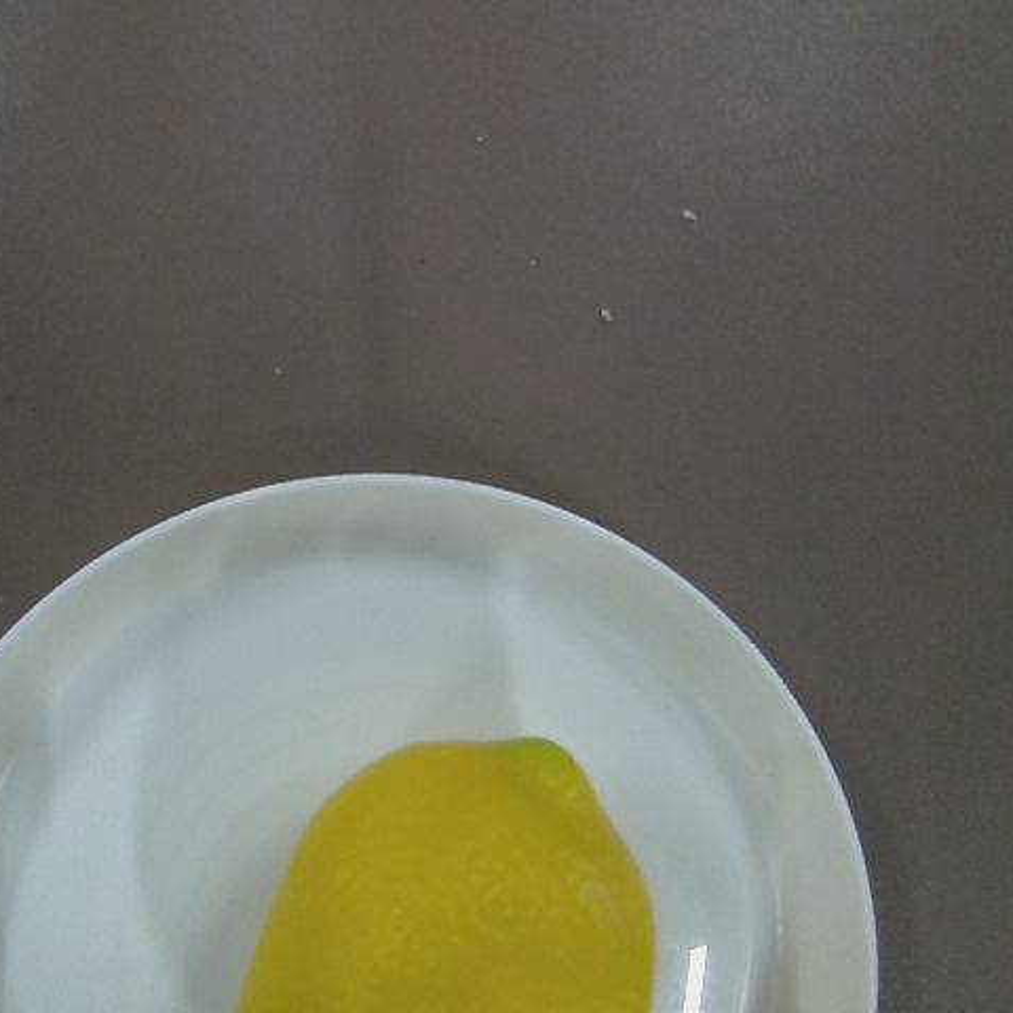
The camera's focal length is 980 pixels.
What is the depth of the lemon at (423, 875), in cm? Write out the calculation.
Actual size ~ 5.6 cm
Edge pixels: (285, 875), (640, 875)
Size in pixels = 640 - 285 = 355 px
Distance = focal length * actual size / size in pixels = 980 * 5.6 / 355 = 15.5 cm
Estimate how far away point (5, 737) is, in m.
0.182
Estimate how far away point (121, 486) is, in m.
0.198
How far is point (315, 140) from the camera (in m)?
0.202
